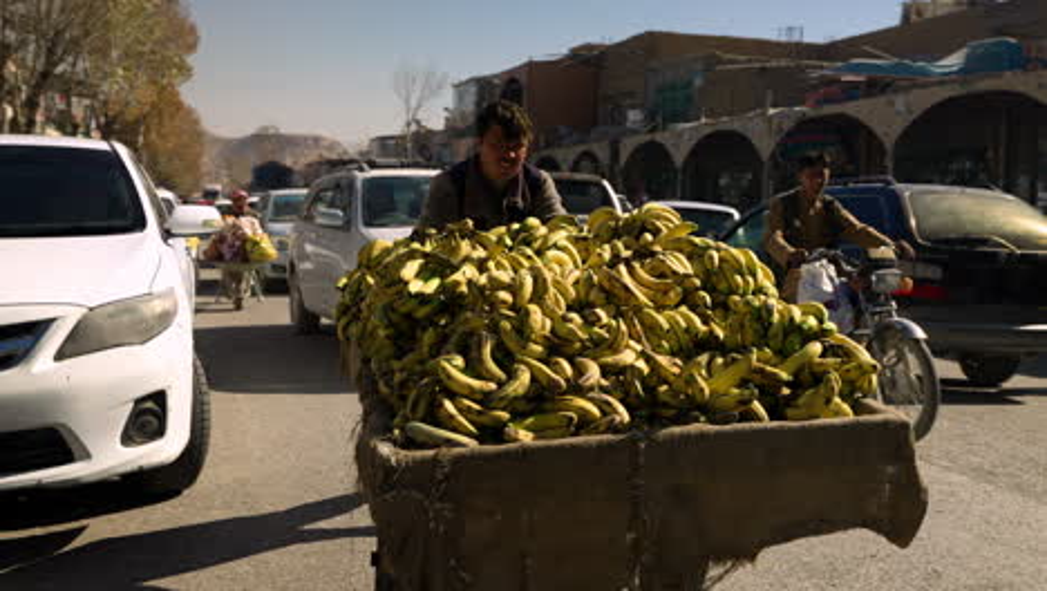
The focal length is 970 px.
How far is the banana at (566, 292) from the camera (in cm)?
291.4
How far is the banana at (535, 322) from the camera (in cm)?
268.9
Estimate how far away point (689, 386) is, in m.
2.533
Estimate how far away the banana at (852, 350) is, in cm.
284.6
